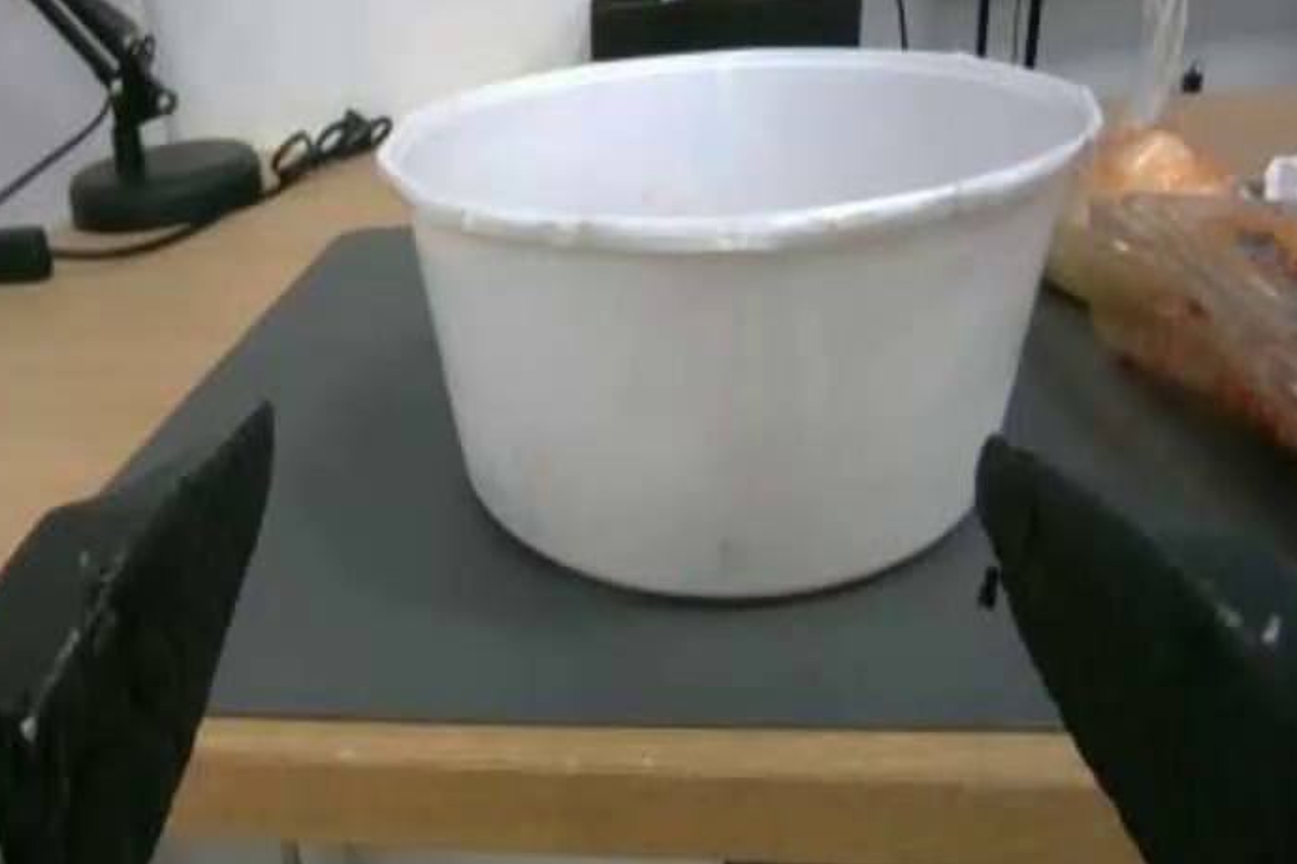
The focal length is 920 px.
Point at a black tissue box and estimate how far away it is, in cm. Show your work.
Location: (812, 6)
Endpoints: (591, 18), (860, 3)
Size in pixels = √((860 - 591)² + (18 - 3)²) = 269 px
Actual size ≈ 19.0 cm
Depth = focal length · actual size / size in pixels = 920 · 19.0 / 269 = 65.0 cm
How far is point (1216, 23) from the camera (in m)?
2.620
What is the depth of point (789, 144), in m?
0.401
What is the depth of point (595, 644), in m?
0.264
